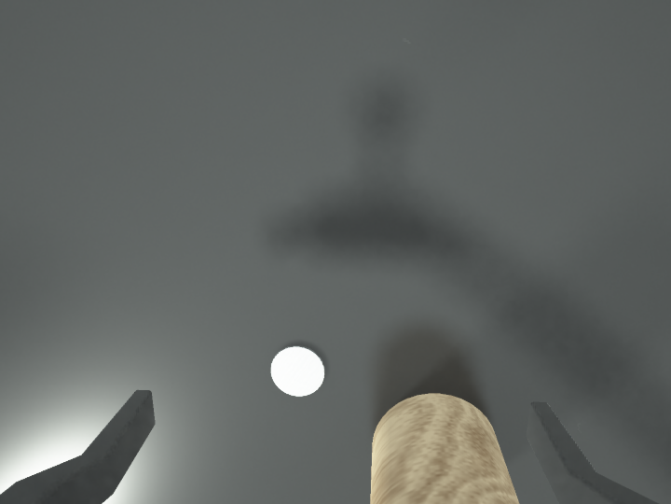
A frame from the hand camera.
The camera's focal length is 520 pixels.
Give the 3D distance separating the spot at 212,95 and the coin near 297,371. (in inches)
4.8 in.
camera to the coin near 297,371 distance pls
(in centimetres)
23.4 cm.
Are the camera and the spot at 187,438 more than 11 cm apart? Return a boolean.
True
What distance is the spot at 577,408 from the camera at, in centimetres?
22.9 cm.
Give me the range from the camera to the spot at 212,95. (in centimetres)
20.8 cm.
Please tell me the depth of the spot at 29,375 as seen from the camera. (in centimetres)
24.9 cm.
